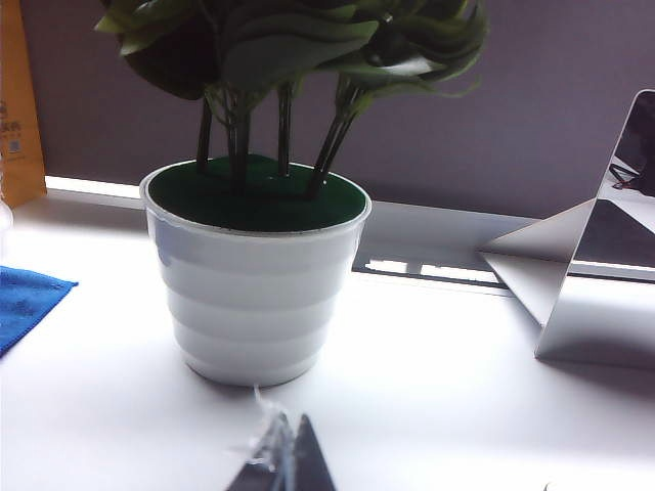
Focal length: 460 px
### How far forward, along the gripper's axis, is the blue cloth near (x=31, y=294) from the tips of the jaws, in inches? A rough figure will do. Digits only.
11

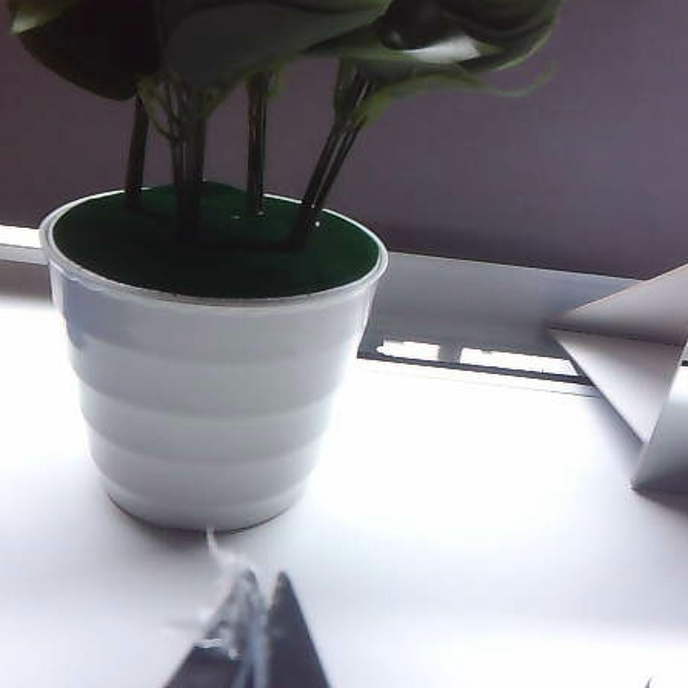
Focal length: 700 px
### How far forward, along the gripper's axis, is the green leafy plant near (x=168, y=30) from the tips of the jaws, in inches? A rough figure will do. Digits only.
7

